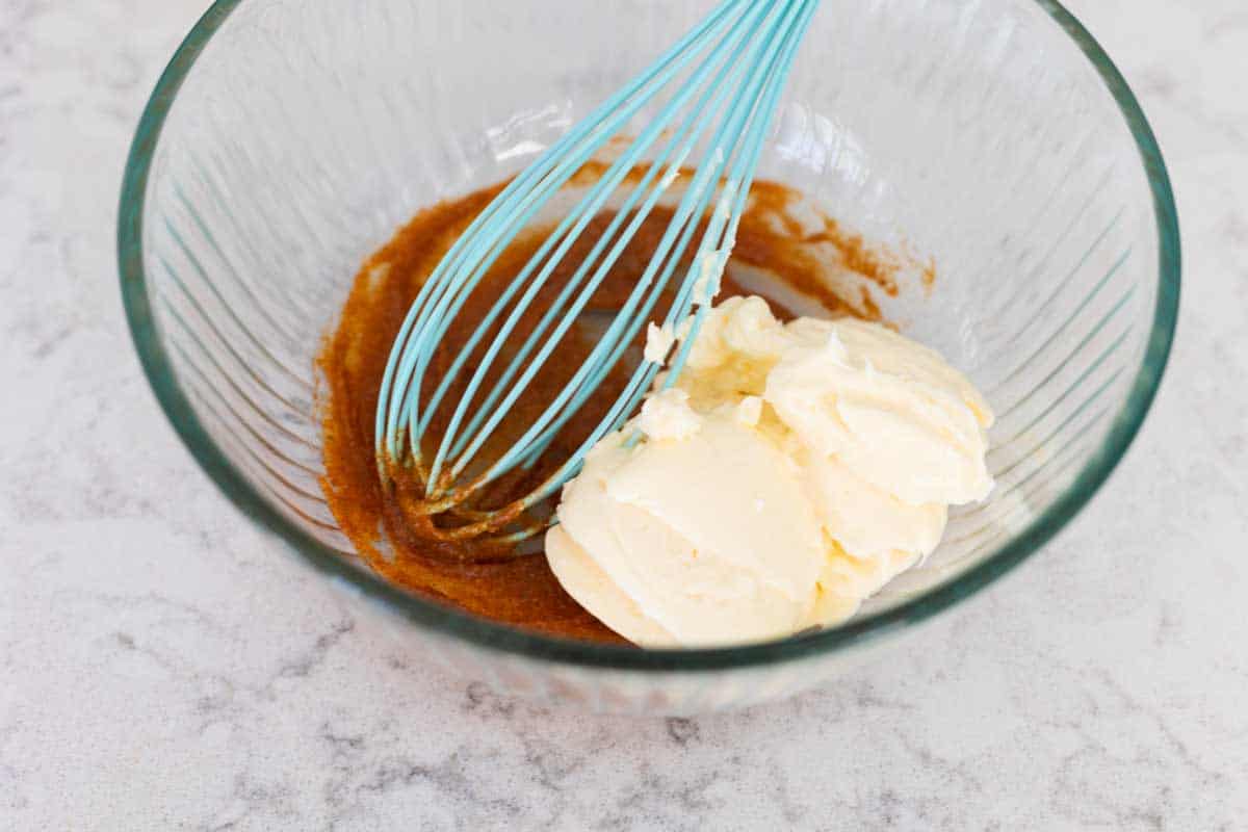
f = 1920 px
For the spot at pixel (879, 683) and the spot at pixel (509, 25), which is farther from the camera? spot at pixel (509, 25)
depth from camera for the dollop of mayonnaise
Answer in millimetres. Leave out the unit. 359
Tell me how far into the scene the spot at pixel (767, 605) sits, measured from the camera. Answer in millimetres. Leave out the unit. 352
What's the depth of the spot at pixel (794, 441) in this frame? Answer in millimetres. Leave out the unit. 364
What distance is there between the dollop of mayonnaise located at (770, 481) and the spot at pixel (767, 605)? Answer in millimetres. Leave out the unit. 24
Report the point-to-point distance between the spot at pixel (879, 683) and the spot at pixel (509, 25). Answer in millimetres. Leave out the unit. 172
